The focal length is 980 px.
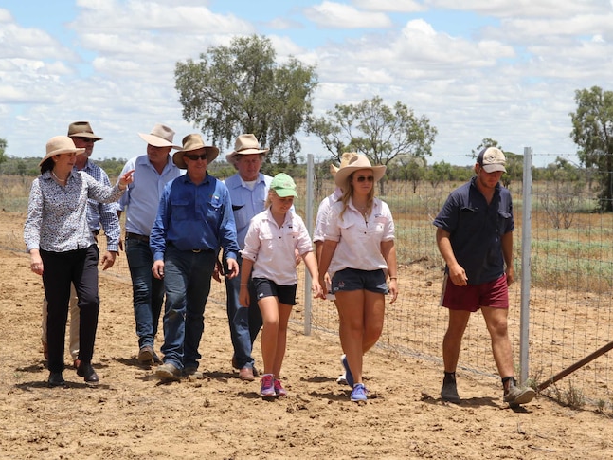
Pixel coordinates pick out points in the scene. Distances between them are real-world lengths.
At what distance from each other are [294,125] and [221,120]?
3.84 m

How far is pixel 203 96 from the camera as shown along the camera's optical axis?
163ft

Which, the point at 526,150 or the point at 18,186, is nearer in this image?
the point at 526,150

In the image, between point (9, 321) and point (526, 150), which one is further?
point (9, 321)

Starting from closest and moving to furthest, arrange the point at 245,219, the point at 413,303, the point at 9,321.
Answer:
the point at 245,219 < the point at 9,321 < the point at 413,303

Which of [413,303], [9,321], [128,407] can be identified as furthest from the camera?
[413,303]

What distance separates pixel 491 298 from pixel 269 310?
166 cm

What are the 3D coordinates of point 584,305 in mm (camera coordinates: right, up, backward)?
(3579, -978, -12694)

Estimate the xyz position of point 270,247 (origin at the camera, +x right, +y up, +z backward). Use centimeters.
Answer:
(-27, -13, -728)

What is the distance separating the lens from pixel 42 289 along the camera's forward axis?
13.5 meters

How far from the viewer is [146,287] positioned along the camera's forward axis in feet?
26.8

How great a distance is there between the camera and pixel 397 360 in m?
9.30

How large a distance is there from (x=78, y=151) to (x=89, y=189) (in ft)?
1.41

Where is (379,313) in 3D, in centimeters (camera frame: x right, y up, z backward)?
(55, -62, -733)

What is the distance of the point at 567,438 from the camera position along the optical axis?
6506mm

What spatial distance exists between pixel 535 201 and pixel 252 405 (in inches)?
191

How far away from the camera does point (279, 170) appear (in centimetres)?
1168

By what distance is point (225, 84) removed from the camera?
49818 mm

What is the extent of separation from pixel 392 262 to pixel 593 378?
249cm

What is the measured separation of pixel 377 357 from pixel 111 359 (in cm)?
253

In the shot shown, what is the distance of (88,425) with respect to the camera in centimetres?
646

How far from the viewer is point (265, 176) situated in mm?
8447
